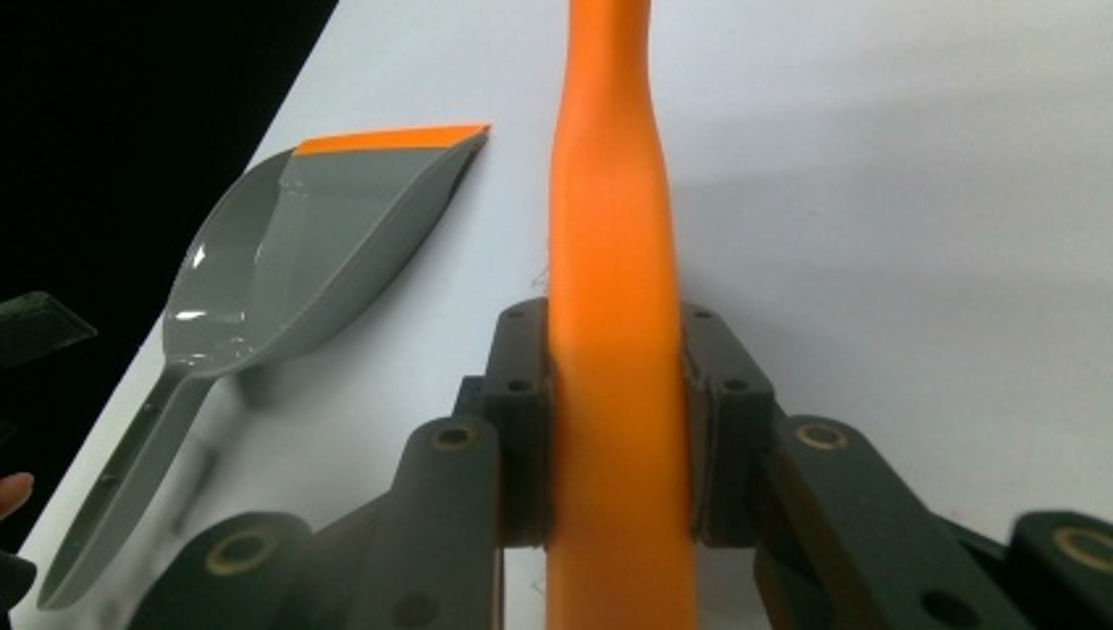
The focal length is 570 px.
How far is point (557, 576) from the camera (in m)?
0.077
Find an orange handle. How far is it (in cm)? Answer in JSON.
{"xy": [620, 581], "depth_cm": 7.4}
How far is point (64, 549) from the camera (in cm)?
23.7
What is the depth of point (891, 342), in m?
0.123
